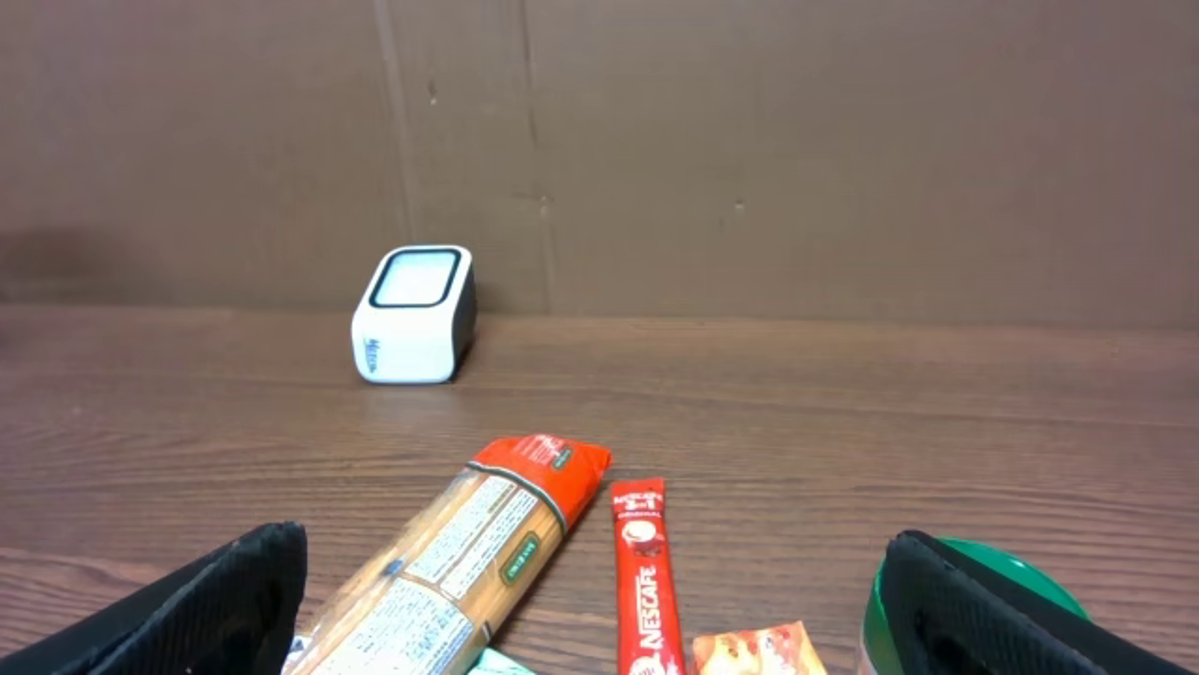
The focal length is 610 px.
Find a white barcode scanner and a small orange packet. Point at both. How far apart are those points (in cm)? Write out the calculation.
White barcode scanner: pixel (418, 310), depth ≈ 51.8 cm
Small orange packet: pixel (759, 647), depth ≈ 25.3 cm
Offset across the image ≈ 26.6 cm
Depth offset = 51.8 - 25.3 = 26.5 cm
Straight-line distance = √(offset across the image² + depth offset²) = √(26.6² + 26.5²) = 37.5 cm
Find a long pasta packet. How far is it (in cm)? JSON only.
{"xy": [409, 619], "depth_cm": 26.2}
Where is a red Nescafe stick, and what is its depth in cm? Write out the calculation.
Position in the image: (647, 612)
Edge pixels: (617, 578), (672, 576)
Size in pixels = √((672 - 617)² + (578 - 576)²) = 55 px
Physical size ≈ 2.8 cm
Depth = focal length · physical size / size in pixels = 610 · 2.8 / 55 = 31.1 cm
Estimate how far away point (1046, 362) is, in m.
0.504
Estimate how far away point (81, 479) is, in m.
0.432
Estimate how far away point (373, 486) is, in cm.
40.6
